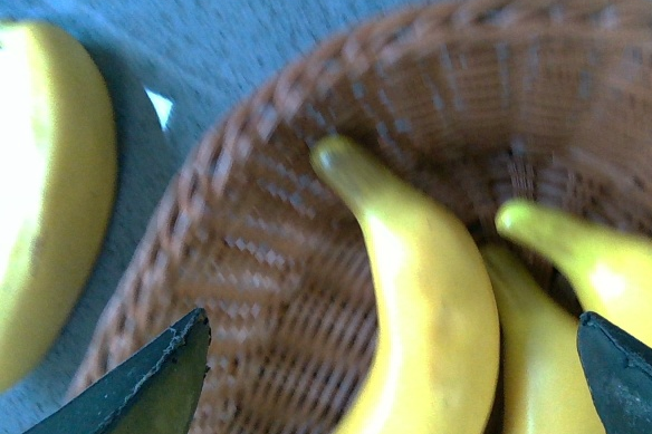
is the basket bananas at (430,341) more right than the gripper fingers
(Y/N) Y
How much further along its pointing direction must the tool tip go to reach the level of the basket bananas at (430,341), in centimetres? 2.0 centimetres
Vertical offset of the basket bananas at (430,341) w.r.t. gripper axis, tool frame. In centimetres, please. 2.5 centimetres down
